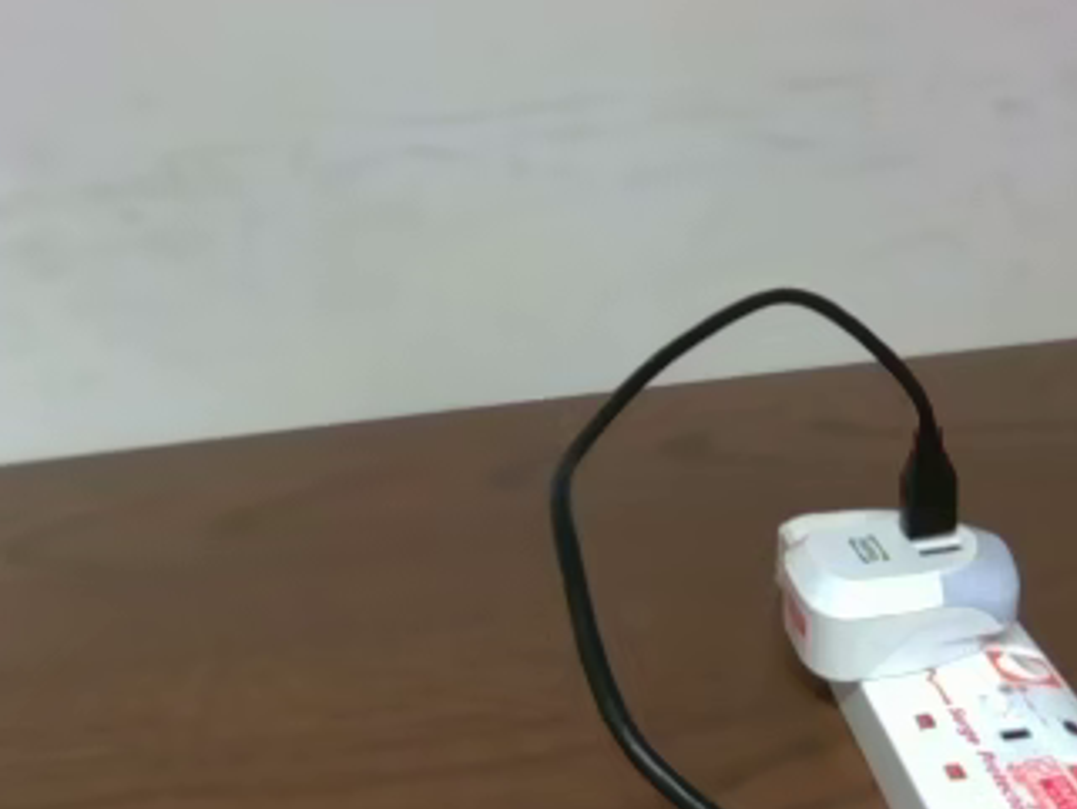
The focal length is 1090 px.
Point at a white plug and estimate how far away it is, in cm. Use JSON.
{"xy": [897, 602], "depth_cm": 33.6}
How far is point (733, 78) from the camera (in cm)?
54.0
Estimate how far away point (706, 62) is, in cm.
53.6
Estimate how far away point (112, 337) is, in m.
0.59
